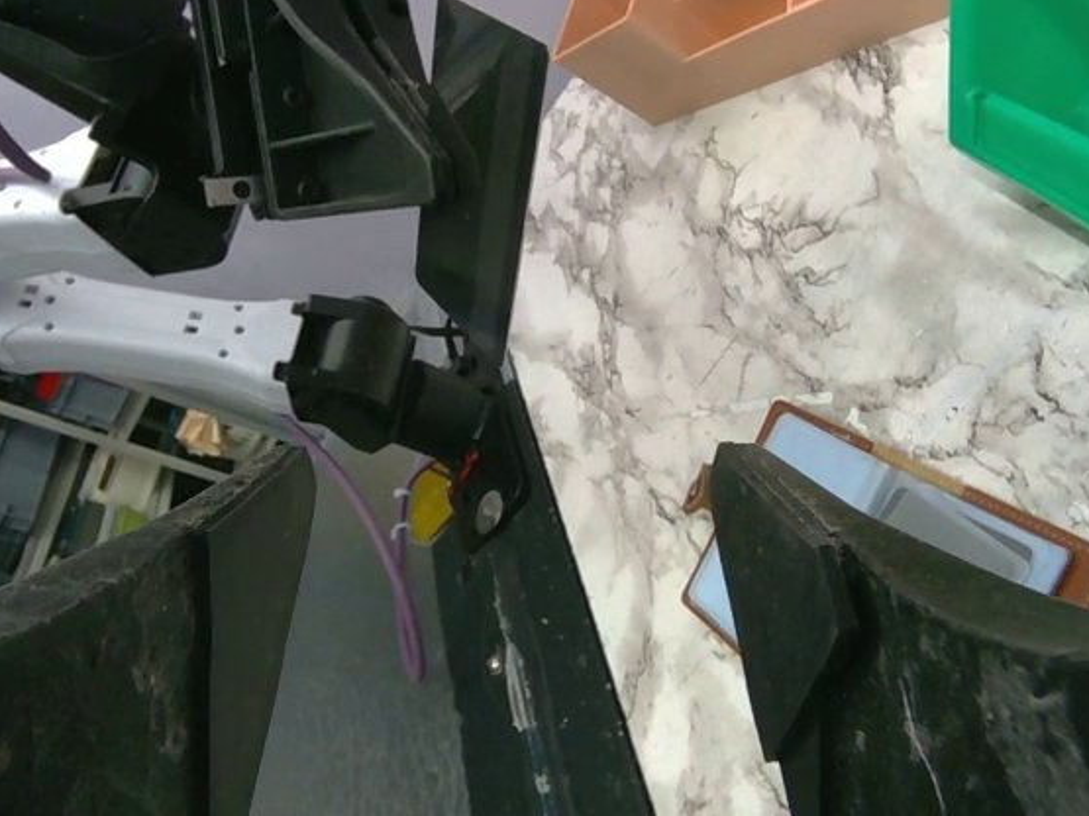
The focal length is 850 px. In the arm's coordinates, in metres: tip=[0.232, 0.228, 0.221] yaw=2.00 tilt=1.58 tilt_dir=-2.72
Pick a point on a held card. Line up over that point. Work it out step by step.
Held card: pixel (485, 169)
Where the gripper would land: (1083, 694)
Error right in the image ≈ -0.012 m
Error up in the image ≈ 0.090 m
Image right, in the arm's axes = (cos(yaw), sin(yaw)) = (cos(2.00), sin(2.00)) = (-0.416, 0.909)
Image up, in the arm's axes = (-sin(yaw), cos(yaw)) = (-0.909, -0.416)
Move = error right × image right + error up × image up = -0.012 × (-0.416, 0.909) + 0.090 × (-0.909, -0.416) = (-0.077, -0.048) m
Target = tip + move = (0.232, 0.228) + (-0.077, -0.048) = (0.155, 0.180) m
Length of the move = √((-0.077)² + (-0.048)²) = 0.091 m
Lined up before moving (within 0.02 m)? 0.091 ≥ 0.02, so no
